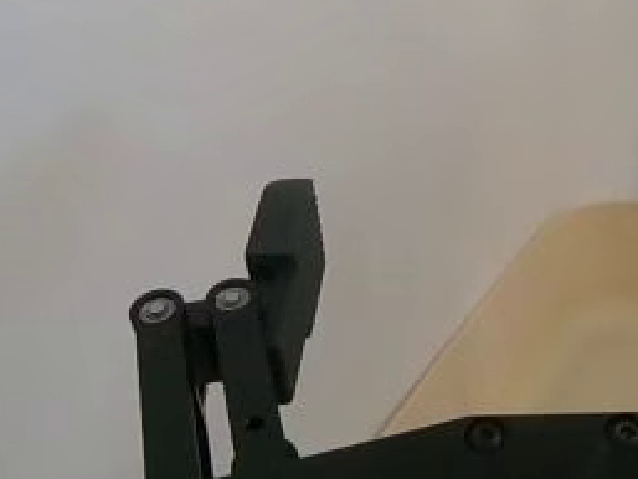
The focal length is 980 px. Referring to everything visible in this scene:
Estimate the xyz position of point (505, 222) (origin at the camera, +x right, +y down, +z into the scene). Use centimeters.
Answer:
(9.8, -0.9, 51.5)

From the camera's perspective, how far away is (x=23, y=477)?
31.4 cm

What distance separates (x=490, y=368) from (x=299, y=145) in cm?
20.0

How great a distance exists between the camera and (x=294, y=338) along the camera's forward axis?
166mm

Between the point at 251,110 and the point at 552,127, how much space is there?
0.255 m

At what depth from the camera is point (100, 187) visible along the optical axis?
301 millimetres

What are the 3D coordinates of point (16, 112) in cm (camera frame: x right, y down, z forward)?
(-7.8, -3.4, 27.2)

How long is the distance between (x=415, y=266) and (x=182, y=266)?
0.474 ft

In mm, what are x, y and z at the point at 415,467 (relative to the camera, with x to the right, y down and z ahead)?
(12, 27, 123)

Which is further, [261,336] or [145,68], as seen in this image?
[145,68]

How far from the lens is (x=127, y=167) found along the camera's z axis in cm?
30.6

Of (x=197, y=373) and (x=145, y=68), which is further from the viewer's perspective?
(x=145, y=68)

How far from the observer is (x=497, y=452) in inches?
4.83

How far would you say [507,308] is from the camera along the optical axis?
20.51 inches

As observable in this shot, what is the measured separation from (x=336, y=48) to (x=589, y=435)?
0.266 meters

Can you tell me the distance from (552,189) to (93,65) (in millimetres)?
342

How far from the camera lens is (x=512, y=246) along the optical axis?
53.1 centimetres

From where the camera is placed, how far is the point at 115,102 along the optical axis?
29.5 centimetres

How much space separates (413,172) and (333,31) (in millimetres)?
91

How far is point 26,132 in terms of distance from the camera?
0.905 feet
